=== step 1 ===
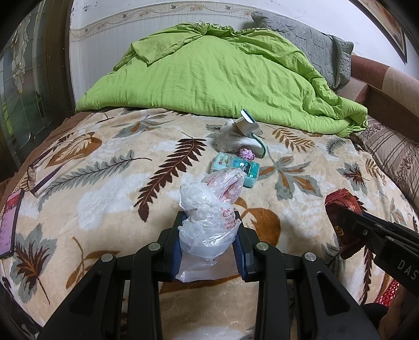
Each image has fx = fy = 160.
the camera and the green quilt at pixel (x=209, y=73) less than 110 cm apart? Yep.
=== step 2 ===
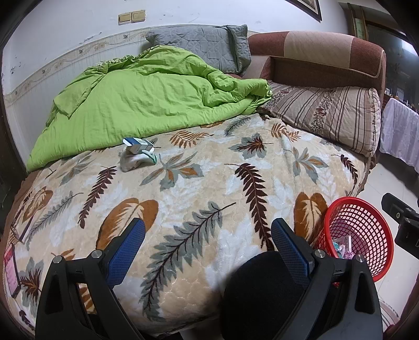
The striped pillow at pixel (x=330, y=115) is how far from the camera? 48.4 cm.
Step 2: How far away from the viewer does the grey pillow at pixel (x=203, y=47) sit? 75.0 cm.
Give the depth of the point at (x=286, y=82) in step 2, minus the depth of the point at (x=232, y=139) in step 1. 50.8 cm.
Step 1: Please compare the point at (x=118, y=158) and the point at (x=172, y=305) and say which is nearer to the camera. The point at (x=172, y=305).
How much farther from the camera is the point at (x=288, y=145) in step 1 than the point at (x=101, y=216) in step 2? 11.3 cm.
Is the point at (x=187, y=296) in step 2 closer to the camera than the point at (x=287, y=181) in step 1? Yep.
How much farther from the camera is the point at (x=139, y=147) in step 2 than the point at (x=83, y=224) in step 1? 22.8 cm.
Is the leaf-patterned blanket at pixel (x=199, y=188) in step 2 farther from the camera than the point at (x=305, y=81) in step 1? Nope.
